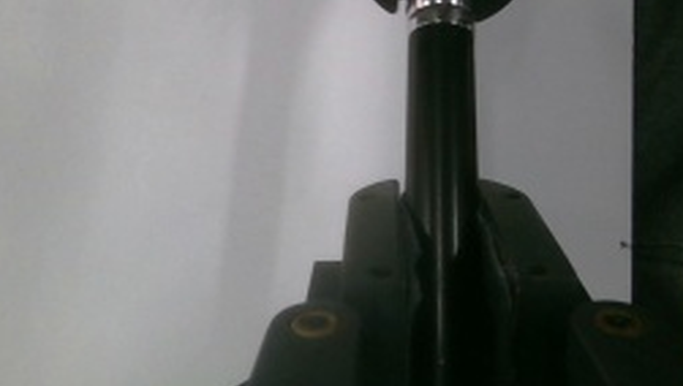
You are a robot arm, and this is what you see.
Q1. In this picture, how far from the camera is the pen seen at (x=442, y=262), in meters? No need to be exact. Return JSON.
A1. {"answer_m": 0.08}

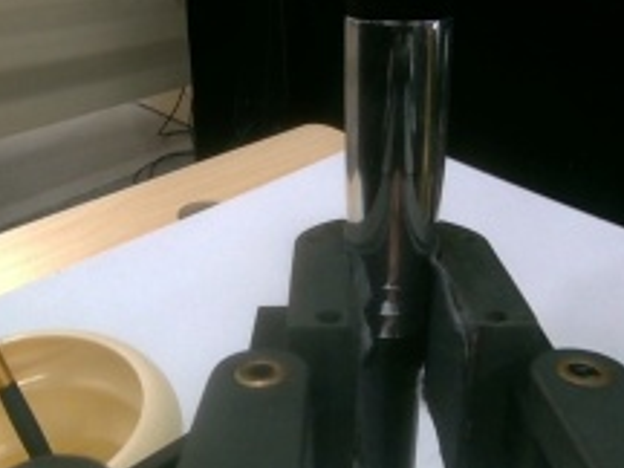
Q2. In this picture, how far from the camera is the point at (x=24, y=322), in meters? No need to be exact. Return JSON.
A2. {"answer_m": 0.40}

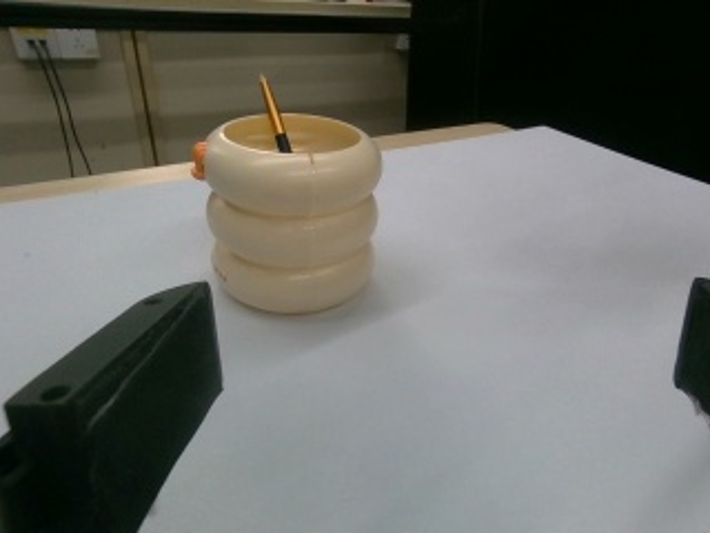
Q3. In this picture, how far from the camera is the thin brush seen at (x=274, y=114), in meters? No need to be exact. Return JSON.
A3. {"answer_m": 0.31}

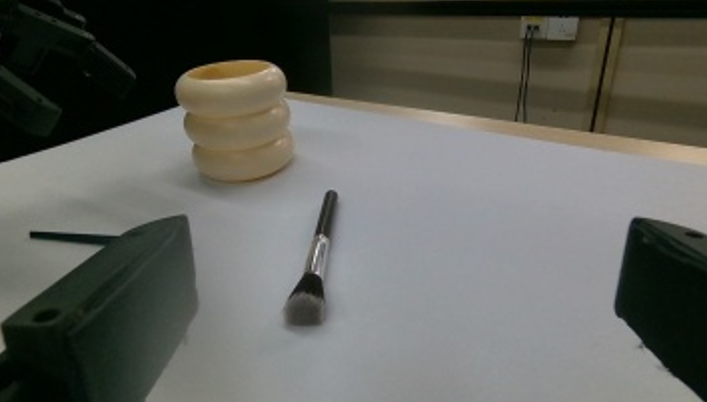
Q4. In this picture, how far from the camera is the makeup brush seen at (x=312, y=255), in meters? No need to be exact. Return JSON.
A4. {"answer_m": 0.29}

